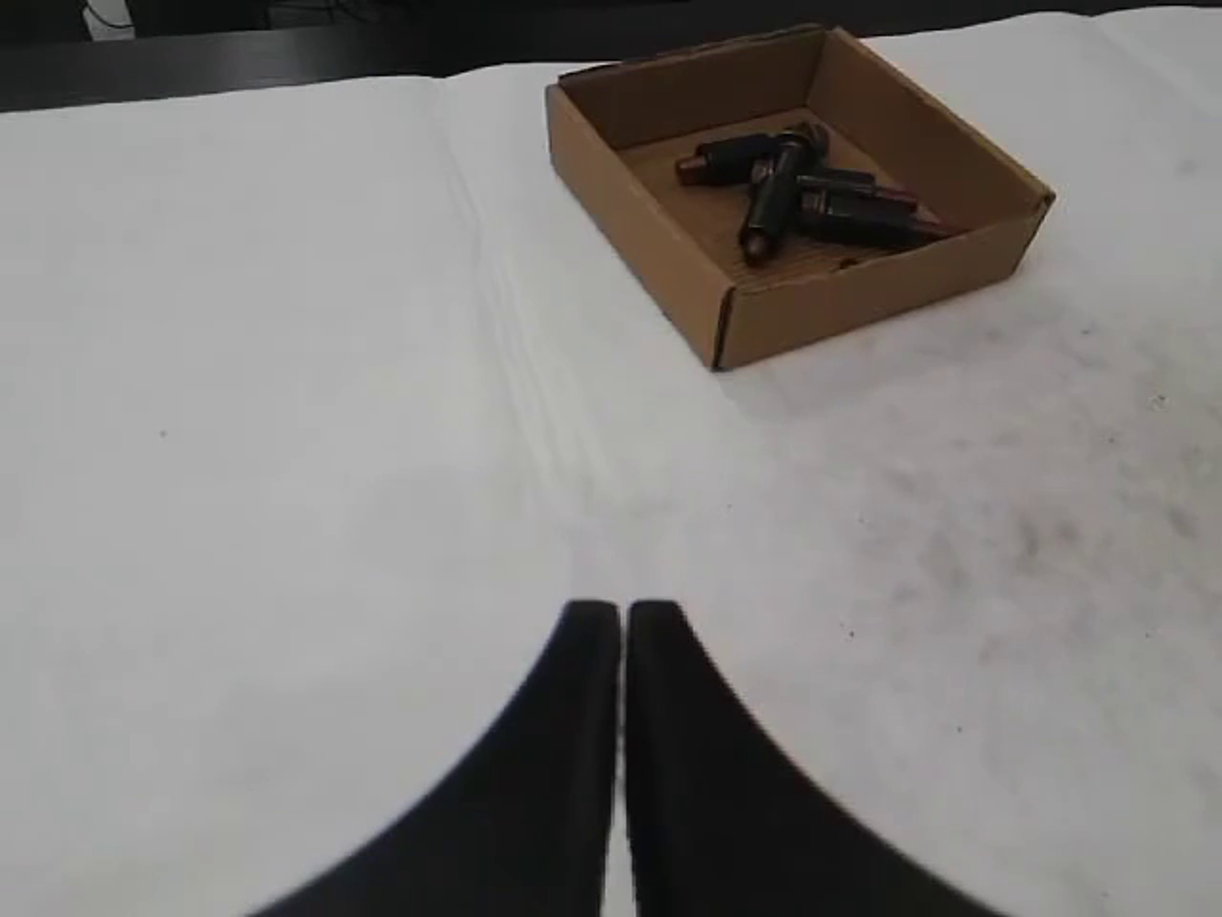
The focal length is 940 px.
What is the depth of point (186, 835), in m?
0.229
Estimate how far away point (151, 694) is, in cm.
25.3
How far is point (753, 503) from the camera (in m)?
0.307
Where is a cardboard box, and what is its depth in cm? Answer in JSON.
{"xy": [625, 119], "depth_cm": 43.4}
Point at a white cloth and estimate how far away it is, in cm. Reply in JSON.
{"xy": [350, 405], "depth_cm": 32.6}
